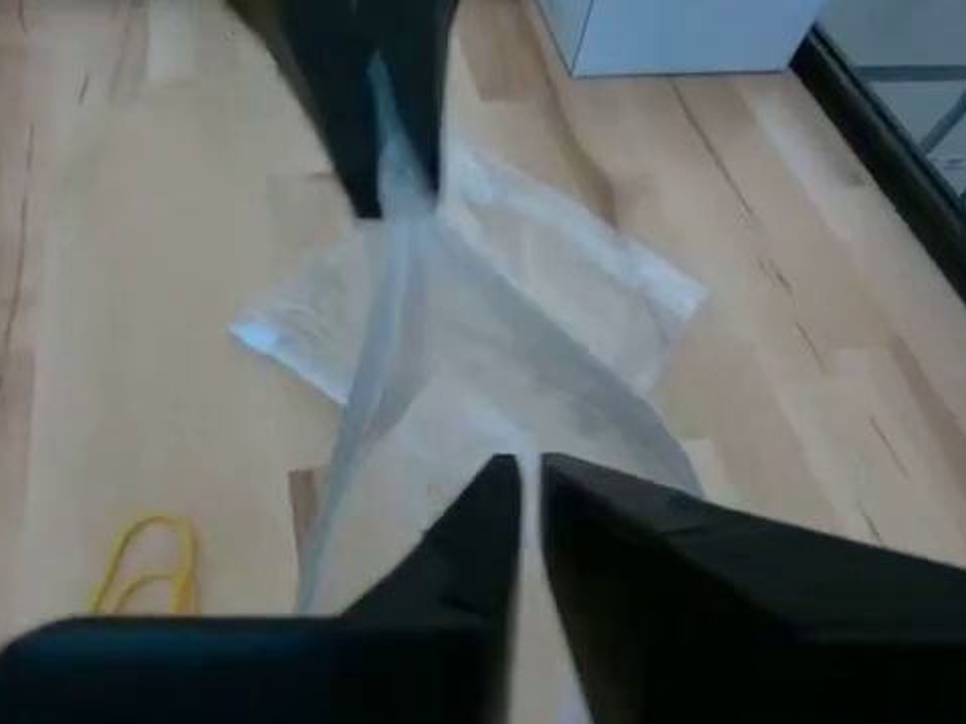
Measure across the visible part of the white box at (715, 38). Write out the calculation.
True size ≈ 16.0 cm
Endpoints: (555, 38), (803, 38)
Size in the image = 803 − 555 = 248 px
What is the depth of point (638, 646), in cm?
6.4
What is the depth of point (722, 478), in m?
0.27
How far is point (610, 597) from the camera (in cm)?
7.2
